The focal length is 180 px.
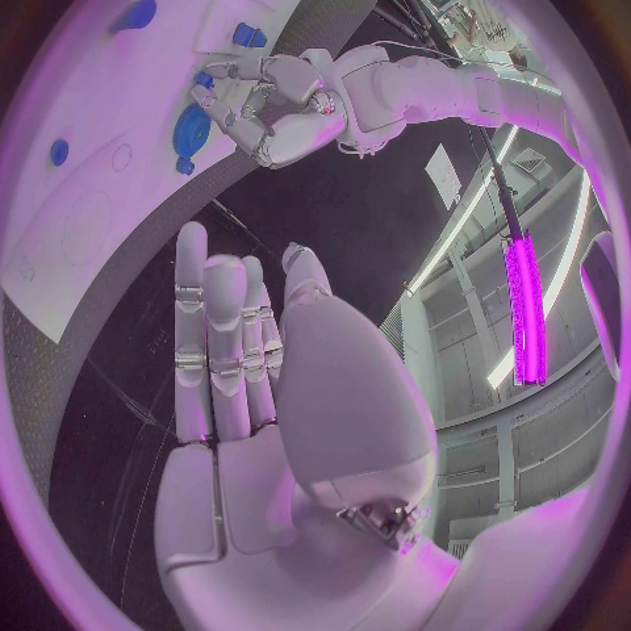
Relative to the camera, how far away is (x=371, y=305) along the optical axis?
110.5cm

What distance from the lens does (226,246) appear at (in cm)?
79.4

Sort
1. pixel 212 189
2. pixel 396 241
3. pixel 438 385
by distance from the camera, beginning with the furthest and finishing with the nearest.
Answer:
pixel 438 385, pixel 396 241, pixel 212 189

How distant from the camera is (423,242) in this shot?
3.136 feet

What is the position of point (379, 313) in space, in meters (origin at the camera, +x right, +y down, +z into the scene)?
(0.460, -0.005, 1.131)

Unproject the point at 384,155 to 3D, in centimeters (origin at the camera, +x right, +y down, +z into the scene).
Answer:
(40.3, -68.8, 76.9)

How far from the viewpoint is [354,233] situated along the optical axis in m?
0.932

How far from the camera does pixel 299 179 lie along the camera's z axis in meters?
0.809

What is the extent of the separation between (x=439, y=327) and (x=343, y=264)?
2636mm

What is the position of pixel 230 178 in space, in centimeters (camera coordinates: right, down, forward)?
(-18.8, -26.0, 35.2)

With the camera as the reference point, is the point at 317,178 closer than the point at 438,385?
Yes

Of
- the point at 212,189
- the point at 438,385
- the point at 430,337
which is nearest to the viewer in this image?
the point at 212,189

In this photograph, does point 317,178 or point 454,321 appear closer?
point 317,178

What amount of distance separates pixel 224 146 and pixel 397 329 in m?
2.017

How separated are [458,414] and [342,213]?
2.513 meters

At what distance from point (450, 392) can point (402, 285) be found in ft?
6.559

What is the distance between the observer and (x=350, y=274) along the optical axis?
102.0 centimetres

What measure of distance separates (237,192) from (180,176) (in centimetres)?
72.9

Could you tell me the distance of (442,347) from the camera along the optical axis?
2.430 meters

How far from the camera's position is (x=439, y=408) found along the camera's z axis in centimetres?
192.1

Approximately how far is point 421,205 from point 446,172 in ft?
0.910

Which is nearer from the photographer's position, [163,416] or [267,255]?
[163,416]

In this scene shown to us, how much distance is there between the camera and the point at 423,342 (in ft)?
7.380
